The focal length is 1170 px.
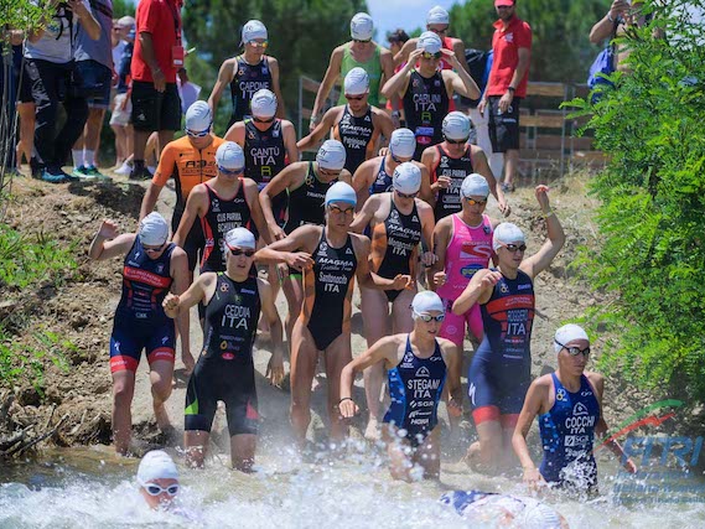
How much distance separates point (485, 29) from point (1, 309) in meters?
21.2

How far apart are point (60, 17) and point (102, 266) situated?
111 inches

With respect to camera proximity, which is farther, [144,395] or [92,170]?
[92,170]

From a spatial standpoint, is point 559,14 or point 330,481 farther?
point 559,14

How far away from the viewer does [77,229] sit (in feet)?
42.6

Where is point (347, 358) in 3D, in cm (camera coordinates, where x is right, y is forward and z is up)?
(-4, 1004, -81)

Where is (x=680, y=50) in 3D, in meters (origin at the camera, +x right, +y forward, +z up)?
(3.08, 11.01, 2.01)

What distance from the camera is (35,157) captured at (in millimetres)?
13701

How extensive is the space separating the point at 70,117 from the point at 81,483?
5512 mm

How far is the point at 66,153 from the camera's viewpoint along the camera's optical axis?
13603 millimetres

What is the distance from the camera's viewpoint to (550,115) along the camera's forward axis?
22.0m

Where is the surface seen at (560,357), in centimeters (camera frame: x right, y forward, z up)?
(160, 904, -72)

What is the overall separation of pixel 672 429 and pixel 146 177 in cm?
677

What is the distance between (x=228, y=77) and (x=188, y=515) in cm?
621

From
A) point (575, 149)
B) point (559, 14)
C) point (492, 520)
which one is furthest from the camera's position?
point (559, 14)

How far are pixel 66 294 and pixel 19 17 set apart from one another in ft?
13.2

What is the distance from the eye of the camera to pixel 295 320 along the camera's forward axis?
10.8m

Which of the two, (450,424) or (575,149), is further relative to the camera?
(575,149)

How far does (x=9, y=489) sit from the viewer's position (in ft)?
28.2

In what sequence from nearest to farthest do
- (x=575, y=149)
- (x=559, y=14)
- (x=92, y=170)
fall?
(x=92, y=170)
(x=575, y=149)
(x=559, y=14)

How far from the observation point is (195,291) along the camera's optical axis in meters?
9.56

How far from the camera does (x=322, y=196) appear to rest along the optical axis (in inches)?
435

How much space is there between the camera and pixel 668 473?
10.4m
